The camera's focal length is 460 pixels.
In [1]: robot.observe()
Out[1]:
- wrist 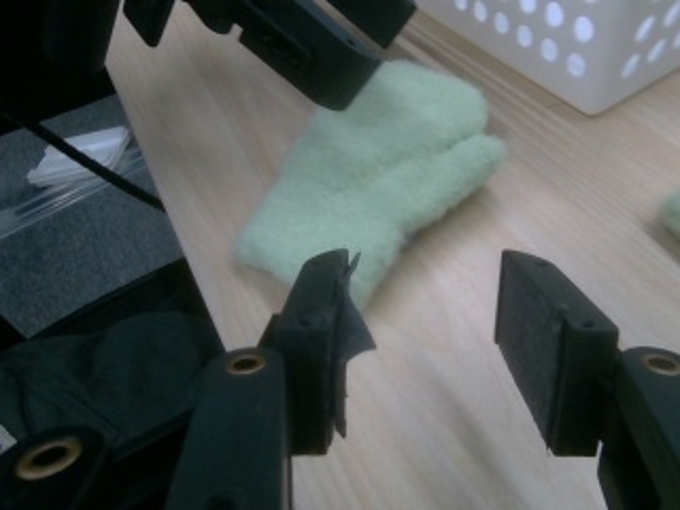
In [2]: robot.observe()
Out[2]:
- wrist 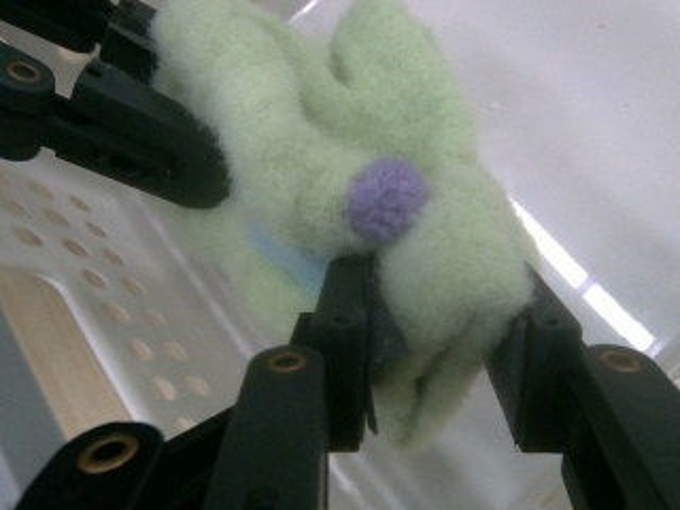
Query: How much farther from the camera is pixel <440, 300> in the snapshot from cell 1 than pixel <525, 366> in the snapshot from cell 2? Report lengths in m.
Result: 0.086
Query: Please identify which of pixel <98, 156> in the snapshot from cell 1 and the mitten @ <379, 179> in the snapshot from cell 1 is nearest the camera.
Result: mitten @ <379, 179> in the snapshot from cell 1
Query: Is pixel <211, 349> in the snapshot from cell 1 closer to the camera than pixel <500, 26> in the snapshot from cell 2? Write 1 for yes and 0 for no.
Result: 0
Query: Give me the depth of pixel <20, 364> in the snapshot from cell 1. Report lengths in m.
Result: 0.297
